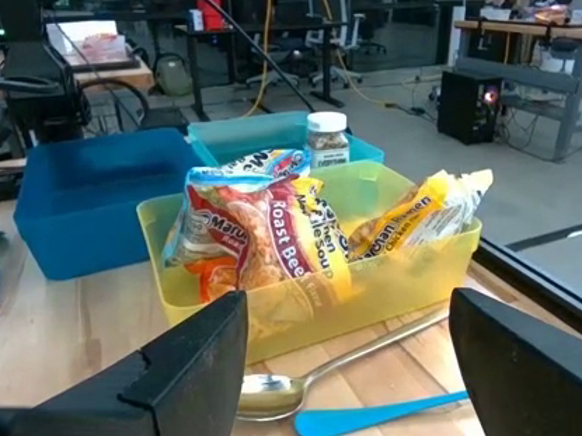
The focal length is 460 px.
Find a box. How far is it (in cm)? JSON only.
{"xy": [89, 178], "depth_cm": 62.4}
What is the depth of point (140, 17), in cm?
360.3
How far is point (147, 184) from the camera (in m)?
0.641
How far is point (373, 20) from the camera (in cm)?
530.4
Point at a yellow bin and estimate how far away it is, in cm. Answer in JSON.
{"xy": [407, 279], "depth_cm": 34.9}
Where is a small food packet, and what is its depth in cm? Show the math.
Pixel: (432, 213)
Endpoints: (412, 188), (428, 242)
Size in the image = sqrt((428 - 412)^2 + (242 - 188)^2) = 56 px
Physical size ≈ 4.2 cm
Depth = focal length * physical size / size in the image = 460 * 4.2 / 56 = 34.5 cm
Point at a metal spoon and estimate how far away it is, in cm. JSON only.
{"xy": [272, 393], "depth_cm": 28.3}
